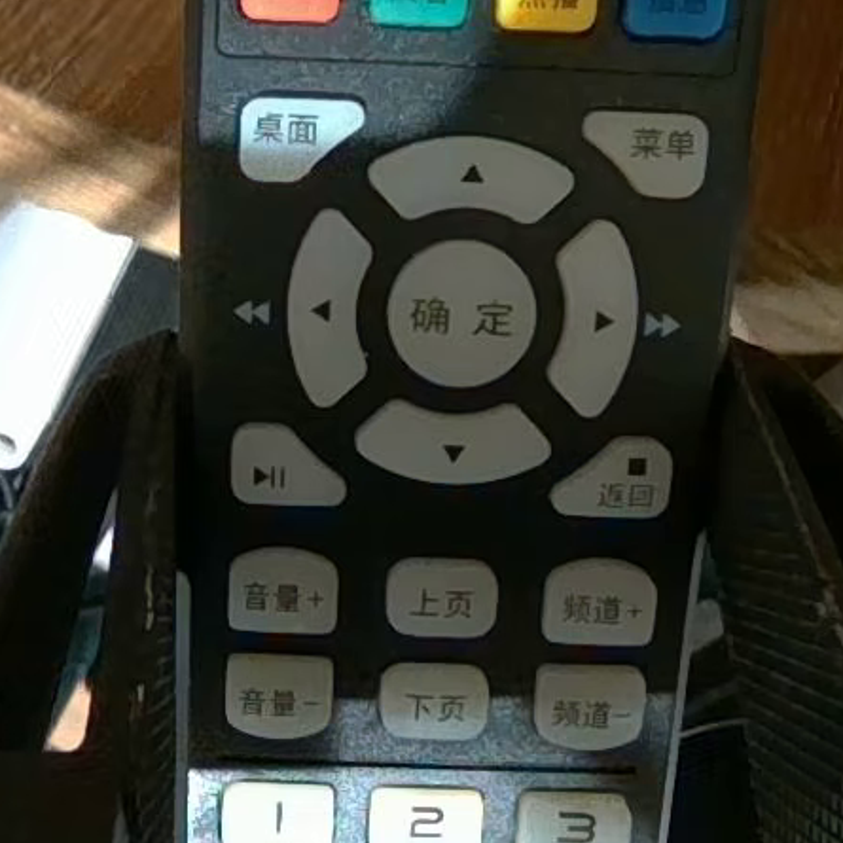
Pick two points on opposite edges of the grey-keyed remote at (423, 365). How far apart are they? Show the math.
Actual span ≈ 4.5 cm
Edges: (180, 354), (714, 379)
Span in the image = sqrt((714 - 180)^2 + (379 - 354)^2) = 535 px
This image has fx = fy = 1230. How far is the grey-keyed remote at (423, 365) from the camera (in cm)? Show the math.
Distance = focal length * actual span / span in the image = 1230 * 4.5 / 535 = 10.3 cm
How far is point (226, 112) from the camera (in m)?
0.099
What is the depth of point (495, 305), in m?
0.102
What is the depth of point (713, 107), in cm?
9.8
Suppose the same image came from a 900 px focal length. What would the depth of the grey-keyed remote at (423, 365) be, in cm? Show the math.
Distance = focal length * actual span / span in the image = 900 * 4.5 / 535 = 7.6 cm
